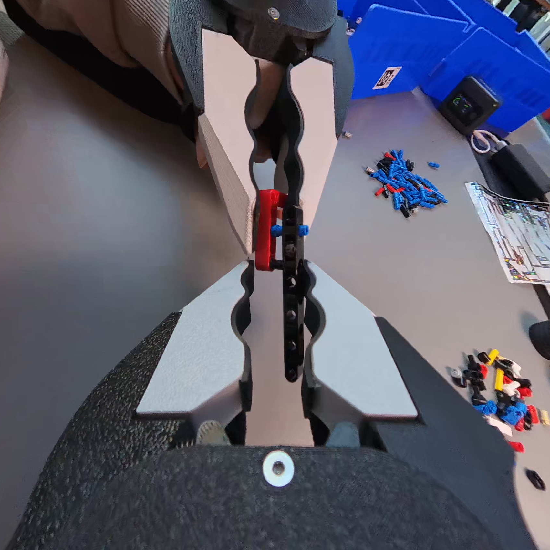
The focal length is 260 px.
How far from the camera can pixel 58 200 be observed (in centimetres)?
17.4

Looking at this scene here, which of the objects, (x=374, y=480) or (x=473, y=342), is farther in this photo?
(x=473, y=342)

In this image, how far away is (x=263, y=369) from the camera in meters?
0.169

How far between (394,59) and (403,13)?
75mm

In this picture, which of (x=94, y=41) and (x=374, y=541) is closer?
(x=374, y=541)

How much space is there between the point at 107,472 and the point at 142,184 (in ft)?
0.639

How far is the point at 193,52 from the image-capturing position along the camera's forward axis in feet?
0.397

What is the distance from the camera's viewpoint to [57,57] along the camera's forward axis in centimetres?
22.7

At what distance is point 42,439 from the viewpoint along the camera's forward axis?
0.120 meters

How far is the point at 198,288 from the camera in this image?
17.9cm

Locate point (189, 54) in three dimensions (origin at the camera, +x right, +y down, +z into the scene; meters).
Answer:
(-0.037, -0.096, 0.121)

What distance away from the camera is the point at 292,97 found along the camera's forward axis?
13.3 centimetres

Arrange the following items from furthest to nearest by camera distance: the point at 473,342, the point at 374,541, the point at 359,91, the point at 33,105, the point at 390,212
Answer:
the point at 359,91, the point at 390,212, the point at 473,342, the point at 33,105, the point at 374,541

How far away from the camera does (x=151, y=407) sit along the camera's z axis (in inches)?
2.48

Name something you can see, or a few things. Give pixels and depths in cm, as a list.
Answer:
- sticker sheet [527, 234]: 39.0 cm

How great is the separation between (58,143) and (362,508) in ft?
0.854

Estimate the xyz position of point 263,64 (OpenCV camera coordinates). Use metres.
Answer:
(-0.006, -0.116, 0.151)

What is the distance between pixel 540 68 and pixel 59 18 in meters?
0.677
